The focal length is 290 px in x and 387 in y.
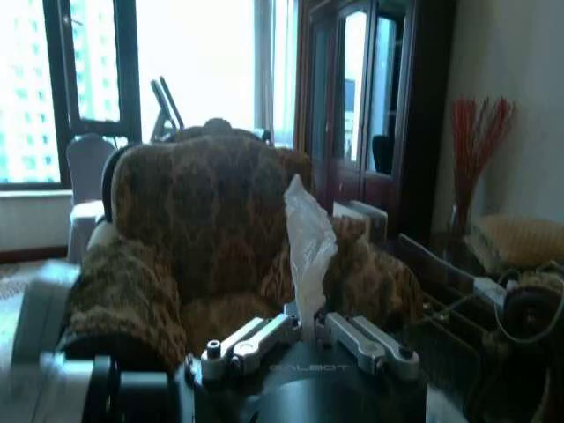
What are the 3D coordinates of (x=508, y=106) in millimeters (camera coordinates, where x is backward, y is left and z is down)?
(-1796, -1408, -517)

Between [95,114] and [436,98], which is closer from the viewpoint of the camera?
[436,98]

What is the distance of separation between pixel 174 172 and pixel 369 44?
6.082 feet

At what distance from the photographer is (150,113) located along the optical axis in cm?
315.2

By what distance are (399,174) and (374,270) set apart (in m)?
1.269

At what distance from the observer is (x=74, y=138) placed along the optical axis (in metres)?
3.051

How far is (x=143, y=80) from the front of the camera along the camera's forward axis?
3.036m

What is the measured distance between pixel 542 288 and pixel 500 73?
4.450 feet

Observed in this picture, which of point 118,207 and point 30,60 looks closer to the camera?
point 118,207

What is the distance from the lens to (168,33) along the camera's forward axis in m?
3.035

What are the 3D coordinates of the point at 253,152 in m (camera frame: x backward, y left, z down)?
(-1.422, 0.158, -0.237)

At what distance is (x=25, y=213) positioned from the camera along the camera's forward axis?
3.156 m

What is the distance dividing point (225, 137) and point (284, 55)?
2227 mm

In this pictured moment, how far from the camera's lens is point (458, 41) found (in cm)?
211.1

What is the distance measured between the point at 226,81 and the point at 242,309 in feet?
8.488

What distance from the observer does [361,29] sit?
2.473m

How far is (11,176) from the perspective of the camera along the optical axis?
3.071 meters

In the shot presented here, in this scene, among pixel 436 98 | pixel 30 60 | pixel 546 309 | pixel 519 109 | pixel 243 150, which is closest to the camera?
pixel 546 309

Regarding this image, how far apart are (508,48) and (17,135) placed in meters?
4.440

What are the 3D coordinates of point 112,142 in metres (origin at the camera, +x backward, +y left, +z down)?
(-3.164, 1.924, -0.610)

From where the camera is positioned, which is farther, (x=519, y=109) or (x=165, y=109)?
(x=165, y=109)

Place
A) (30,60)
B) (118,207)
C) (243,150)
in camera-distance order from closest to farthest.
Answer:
1. (118,207)
2. (243,150)
3. (30,60)

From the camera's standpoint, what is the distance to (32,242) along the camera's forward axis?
3.217m
